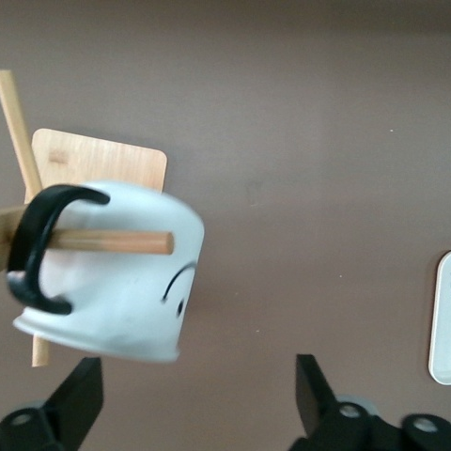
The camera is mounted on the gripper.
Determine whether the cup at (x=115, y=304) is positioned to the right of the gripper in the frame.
No.

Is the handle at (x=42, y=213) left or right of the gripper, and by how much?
Left by 6 cm.

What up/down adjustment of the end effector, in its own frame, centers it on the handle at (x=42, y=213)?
Up by 7 cm.

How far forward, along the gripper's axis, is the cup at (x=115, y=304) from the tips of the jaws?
2 cm.

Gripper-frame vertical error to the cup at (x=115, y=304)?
Up by 2 cm.

